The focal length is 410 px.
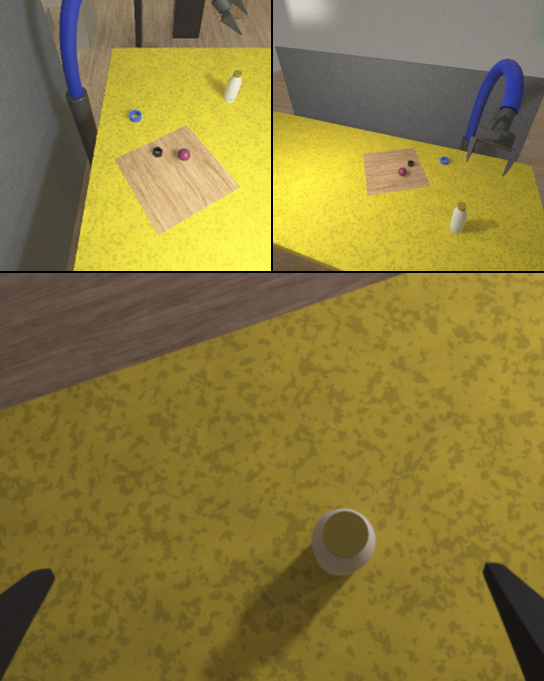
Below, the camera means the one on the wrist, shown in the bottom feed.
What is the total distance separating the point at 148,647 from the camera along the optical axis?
1.292 feet

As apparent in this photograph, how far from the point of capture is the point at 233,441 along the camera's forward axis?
0.436 m

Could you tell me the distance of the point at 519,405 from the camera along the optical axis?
406 mm

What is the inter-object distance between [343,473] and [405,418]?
0.087 meters

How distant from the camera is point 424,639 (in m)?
0.363

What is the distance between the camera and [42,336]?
164.2 centimetres

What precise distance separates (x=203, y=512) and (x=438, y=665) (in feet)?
0.855

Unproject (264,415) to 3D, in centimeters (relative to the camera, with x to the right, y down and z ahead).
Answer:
(-0.8, -6.5, 43.9)

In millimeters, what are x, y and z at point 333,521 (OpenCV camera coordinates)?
(40, 29, 270)

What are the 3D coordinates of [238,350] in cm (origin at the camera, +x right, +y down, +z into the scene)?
(-3.7, -14.0, 46.3)

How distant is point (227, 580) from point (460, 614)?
218 millimetres

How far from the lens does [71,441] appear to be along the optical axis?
0.459 meters

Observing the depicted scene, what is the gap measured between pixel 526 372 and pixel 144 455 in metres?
0.411

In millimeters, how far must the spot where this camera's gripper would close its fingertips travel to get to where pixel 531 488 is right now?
377

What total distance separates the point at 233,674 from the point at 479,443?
324mm

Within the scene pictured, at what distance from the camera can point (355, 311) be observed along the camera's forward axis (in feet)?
1.501

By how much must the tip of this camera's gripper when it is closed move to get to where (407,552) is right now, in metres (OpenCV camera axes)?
(0.130, 0.048, 0.279)

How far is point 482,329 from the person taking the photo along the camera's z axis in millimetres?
433

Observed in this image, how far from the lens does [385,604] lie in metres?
0.375

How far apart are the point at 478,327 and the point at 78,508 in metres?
0.464
